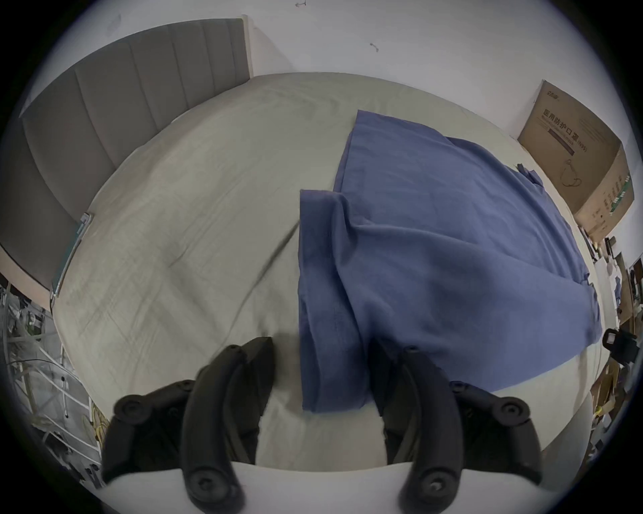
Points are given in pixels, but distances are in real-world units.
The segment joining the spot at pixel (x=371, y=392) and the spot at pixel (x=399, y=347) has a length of 3.9cm.
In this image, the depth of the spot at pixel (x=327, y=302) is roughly 13.6cm.
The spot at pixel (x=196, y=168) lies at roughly 18.8cm from the camera.
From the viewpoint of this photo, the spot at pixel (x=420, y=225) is 14.5cm away.
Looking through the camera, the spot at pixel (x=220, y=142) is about 21.9cm away.
